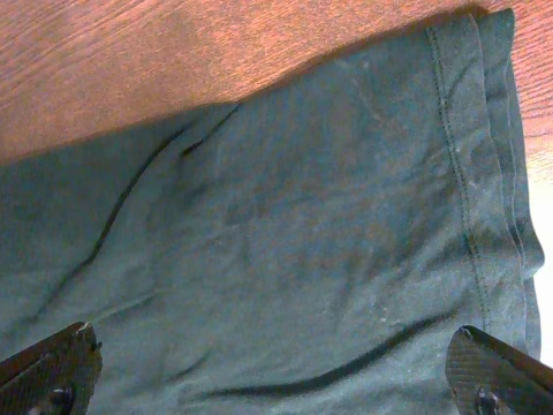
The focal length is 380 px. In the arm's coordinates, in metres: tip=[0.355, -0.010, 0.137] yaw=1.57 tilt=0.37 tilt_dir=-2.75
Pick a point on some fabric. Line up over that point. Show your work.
Fabric: at (278, 236)
Where the gripper would land: (308, 240)
Offset right in the image: about -0.019 m
Offset up in the image: about 0.002 m
Image right, in the arm's axes = (cos(yaw), sin(yaw)) = (cos(1.57), sin(1.57)) = (0.001, 1.000)
Image up, in the arm's axes = (-sin(yaw), cos(yaw)) = (-1.000, 0.001)
Move = offset right * image right + offset up * image up = -0.019 * (0.001, 1.000) + 0.002 * (-1.000, 0.001) = (-0.002, -0.019) m
Goal = tip + move = (0.355, -0.010) + (-0.002, -0.019) = (0.353, -0.029) m
Length of the move = sqrt((-0.002)^2 + (-0.019)^2) = 0.019 m
Lined up before moving (within 0.02 m)? 0.019 < 0.02, so yes
